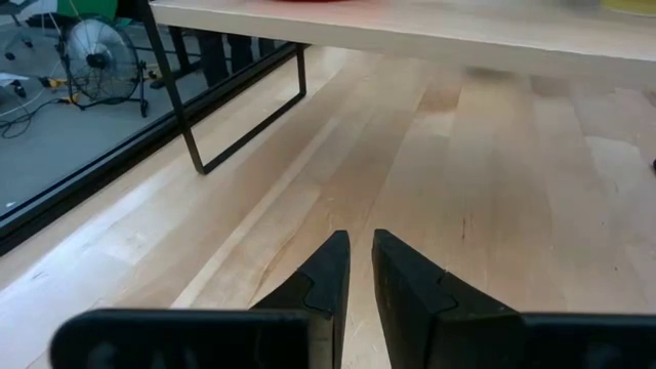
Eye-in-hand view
Which has the lower depth value, pixel (316, 137) or pixel (360, 27)?
Answer: pixel (360, 27)
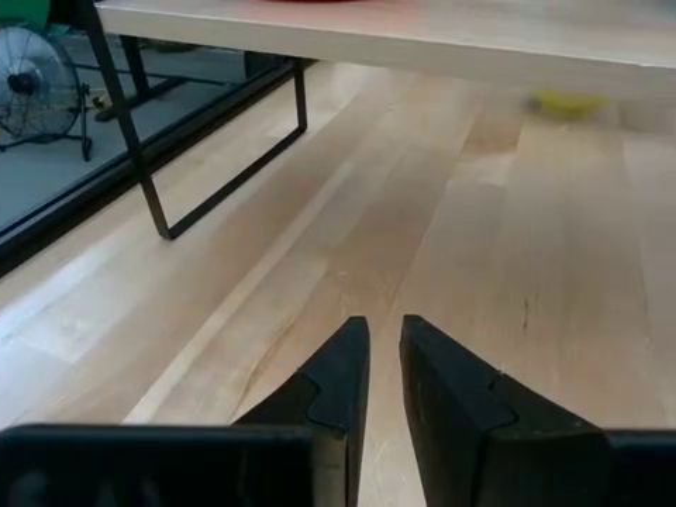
Which has the lower depth value, pixel (617, 452) or pixel (331, 59)?
Answer: pixel (617, 452)
